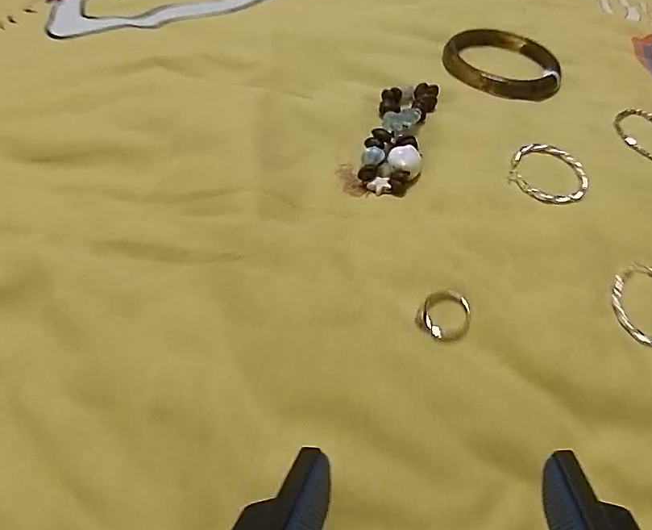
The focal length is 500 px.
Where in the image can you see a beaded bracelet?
(396,141)

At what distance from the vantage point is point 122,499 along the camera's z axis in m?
0.151

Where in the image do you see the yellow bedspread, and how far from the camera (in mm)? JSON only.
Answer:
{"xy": [101, 347], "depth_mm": 184}

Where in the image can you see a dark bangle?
(503, 64)

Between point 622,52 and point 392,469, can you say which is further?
point 622,52

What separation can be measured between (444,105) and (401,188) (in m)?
0.071

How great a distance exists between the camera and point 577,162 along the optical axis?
228 millimetres

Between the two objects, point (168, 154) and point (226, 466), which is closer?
point (226, 466)

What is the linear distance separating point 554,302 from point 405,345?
64 millimetres

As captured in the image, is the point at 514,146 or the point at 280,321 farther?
the point at 514,146

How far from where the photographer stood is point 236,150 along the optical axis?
241mm

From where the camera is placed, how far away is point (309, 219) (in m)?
0.213

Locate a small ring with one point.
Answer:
(444, 316)

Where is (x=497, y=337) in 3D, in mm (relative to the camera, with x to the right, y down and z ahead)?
(63, 27, 175)

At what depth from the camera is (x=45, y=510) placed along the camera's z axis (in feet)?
0.488

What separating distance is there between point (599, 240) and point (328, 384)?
136mm

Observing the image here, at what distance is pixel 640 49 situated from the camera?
323mm

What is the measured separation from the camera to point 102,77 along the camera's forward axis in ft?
0.994

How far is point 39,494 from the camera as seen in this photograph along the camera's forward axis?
0.499 ft

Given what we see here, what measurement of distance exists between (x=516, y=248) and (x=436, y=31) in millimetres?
193

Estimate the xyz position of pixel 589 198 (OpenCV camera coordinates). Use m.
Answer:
(0.125, -0.035, 0.214)
